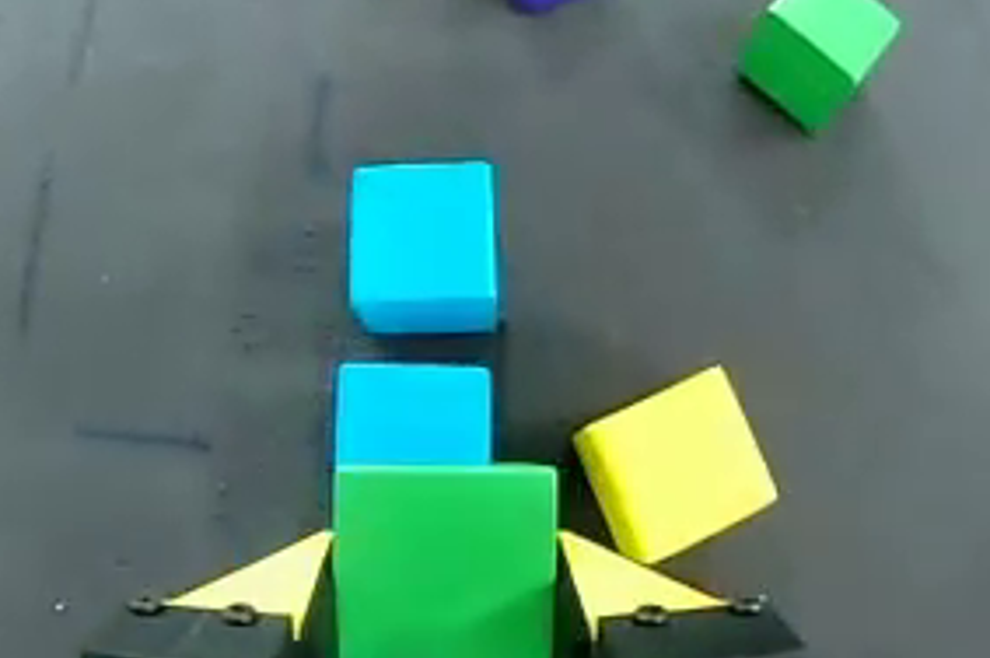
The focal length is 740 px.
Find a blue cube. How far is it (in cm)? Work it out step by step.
Location: (421, 215)
Edges: (351, 248), (498, 248)
Size in the image = 498 - 351 = 147 px
Actual size ≈ 3.0 cm
Depth = focal length × actual size / size in the image = 740 × 3.0 / 147 = 15.1 cm
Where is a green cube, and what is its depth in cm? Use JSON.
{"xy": [446, 547], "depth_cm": 9.8}
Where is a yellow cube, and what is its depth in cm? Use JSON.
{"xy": [676, 474], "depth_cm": 13.5}
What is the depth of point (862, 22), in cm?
16.5
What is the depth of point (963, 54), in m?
0.195
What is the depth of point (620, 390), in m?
0.170
